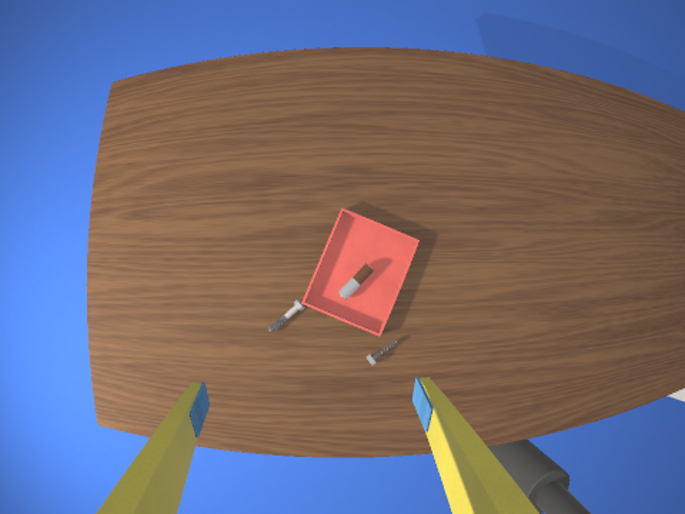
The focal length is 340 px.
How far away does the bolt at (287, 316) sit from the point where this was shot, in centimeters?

about 42.3 centimeters

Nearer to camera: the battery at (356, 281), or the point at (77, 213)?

the battery at (356, 281)

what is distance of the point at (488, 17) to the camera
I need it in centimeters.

about 147.3 centimeters

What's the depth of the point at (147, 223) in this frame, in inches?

about 17.3 inches

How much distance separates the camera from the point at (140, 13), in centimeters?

about 147.1 centimeters

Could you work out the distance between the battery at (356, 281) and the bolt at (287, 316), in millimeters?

about 96 millimeters

